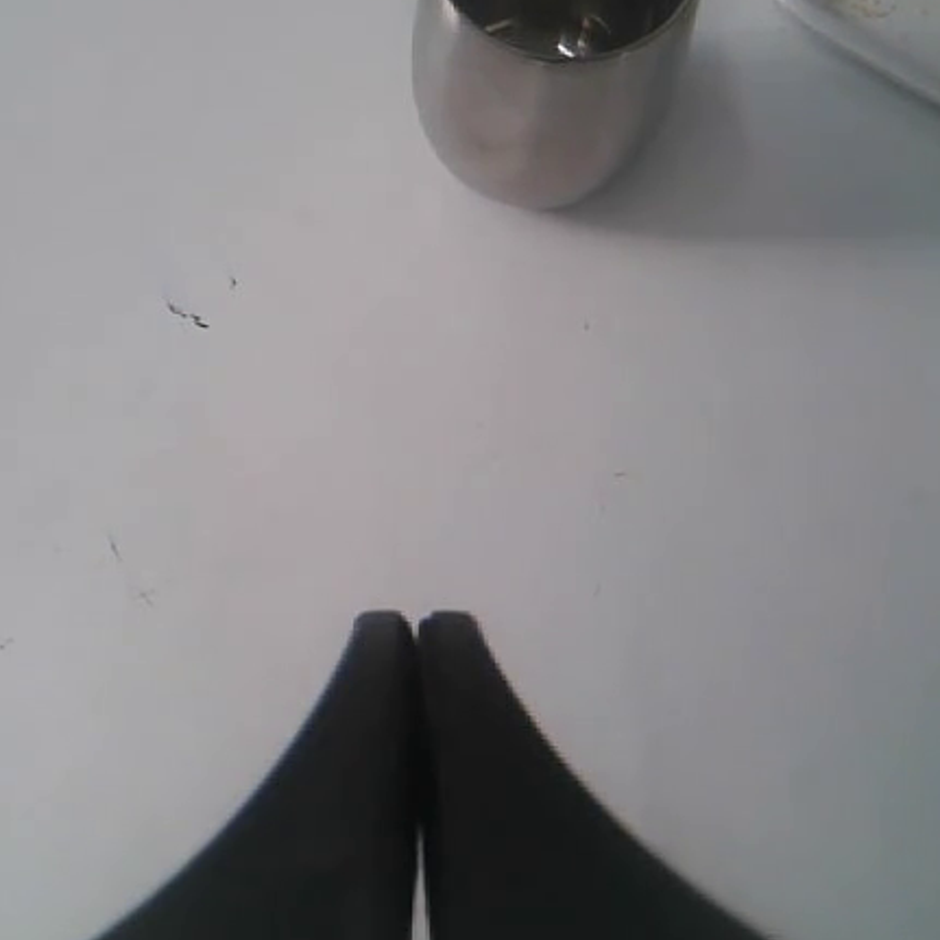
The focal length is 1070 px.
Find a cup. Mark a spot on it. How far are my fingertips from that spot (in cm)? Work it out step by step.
Where the fingertips would meet: pixel (412, 691), depth ≈ 12.0 cm
Cup: pixel (555, 33), depth ≈ 32.4 cm
Ahead = object depth - fingertip depth = 32.4 - 12.0 = 20.4 cm
Right of the fingertips ≈ 4.6 cm
Down from the fingertips ≈ -14.4 cm
Distance = √(ahead² + right² + down²) = √(20.4² + 4.6² + (-14.4)²) = 25.4 cm
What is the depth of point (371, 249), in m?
0.325
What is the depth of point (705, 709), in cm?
27.4
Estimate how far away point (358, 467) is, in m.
0.298
